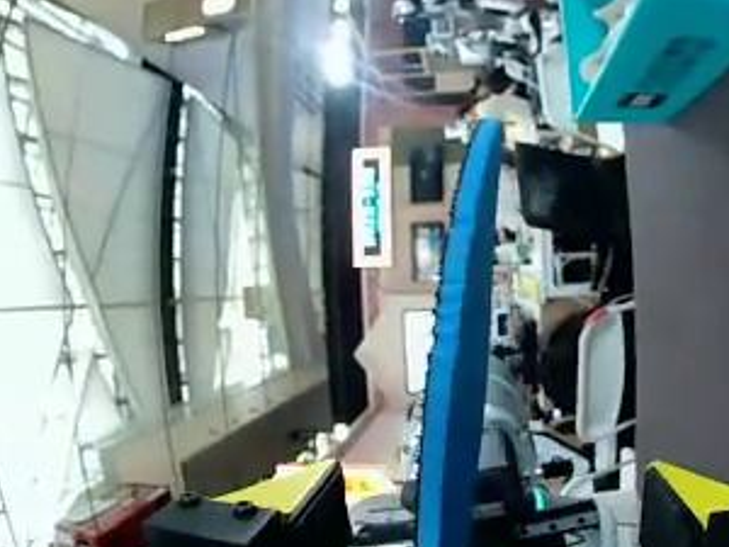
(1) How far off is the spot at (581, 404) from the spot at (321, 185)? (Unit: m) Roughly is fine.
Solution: About 6.4 meters, straight-line.
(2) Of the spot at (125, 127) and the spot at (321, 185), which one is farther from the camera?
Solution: The spot at (321, 185) is deeper.
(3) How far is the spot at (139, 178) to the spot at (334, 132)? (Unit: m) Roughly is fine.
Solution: Around 2.8 meters, point to point.
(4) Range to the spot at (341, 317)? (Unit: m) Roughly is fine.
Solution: Looks like 7.6 meters.
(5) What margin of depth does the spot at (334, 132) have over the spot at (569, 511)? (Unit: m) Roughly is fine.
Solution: 7.0 meters.
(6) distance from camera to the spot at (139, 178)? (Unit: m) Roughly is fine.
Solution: Somewhere near 5.9 meters.
